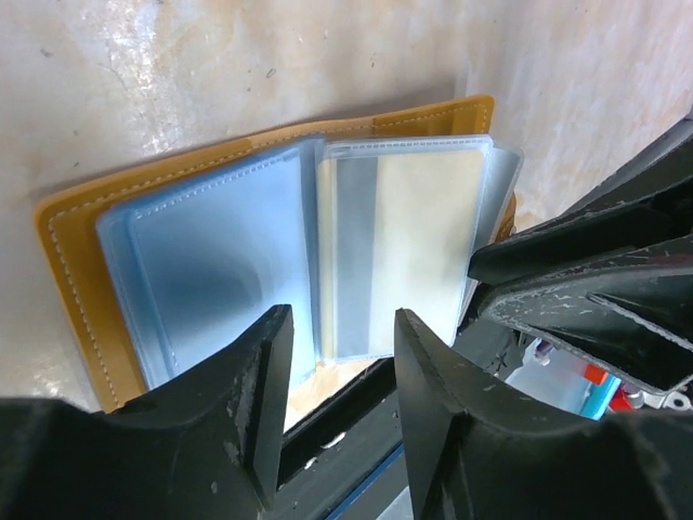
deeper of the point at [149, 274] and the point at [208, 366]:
point at [149, 274]
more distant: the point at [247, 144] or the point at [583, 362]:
point at [583, 362]
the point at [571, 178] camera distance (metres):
0.331
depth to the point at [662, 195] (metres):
0.164
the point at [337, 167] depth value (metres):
0.144
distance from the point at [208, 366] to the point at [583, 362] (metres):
0.699
